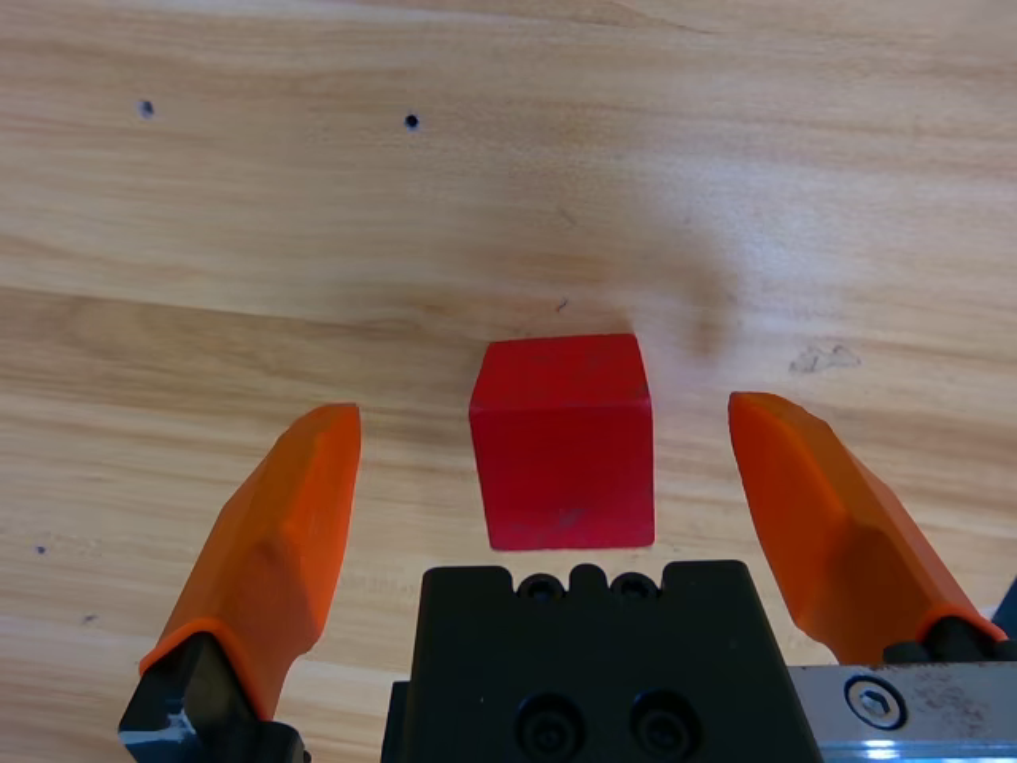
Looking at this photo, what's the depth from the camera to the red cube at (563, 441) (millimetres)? 133 millimetres
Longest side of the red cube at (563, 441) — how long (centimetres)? 5.4 centimetres
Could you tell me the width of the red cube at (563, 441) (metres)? 0.038 metres
